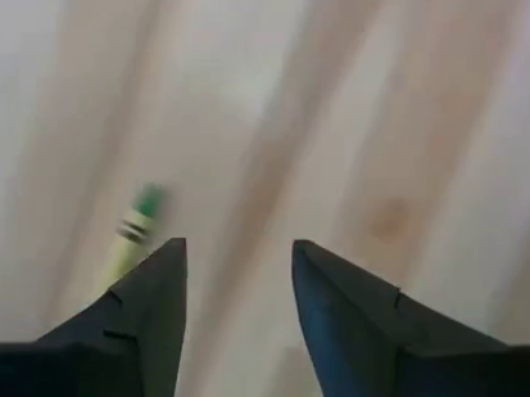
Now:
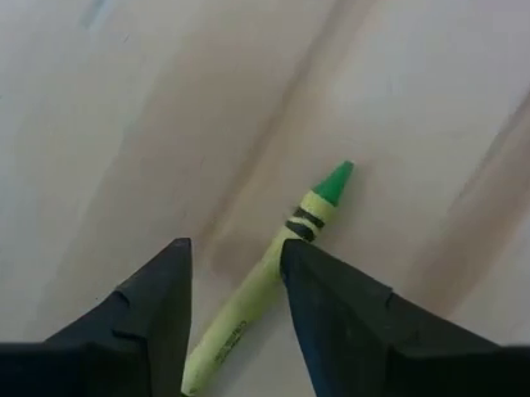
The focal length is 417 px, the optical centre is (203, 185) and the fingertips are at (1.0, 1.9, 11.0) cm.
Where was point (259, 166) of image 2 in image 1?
[96, 199]
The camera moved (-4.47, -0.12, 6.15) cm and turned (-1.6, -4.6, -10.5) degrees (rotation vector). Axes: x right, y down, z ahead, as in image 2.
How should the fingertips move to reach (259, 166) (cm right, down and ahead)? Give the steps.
Same point in image 1: (96, 199)
Lens distortion: small
Without the rotation = (96, 199) rotated by (1.6, 4.6, 10.5) degrees = (131, 171)
Shift in x = 131 - 259 = -128 px
Pixels from centre = 131 - 203 = -72 px
Depth = (focal length × move right - pixels from centre × move ahead) / shift = (417 × (-4.47) - (-72) × 6.15) / (-128) = (-1863.99 - (-442.8)) / (-128) = -1421.19 / (-128) = 11.1 cm
Right of the camera = (x - centre x) × depth / focal length = (259 - 203) × 11.1 / 417 = 1.5 cm
Down from the camera = (y - centre y) × depth / focal length = (166 - 185) × 11.1 / 417 = -0.5 cm
From the fingertips = (right, down, depth) - fingertips = (1.5, -0.5, 11.1) - (1.0, 1.9, 11.0) = (0.5, -2.4, 0.1) cm
Would closing now pinch that exact spot? no
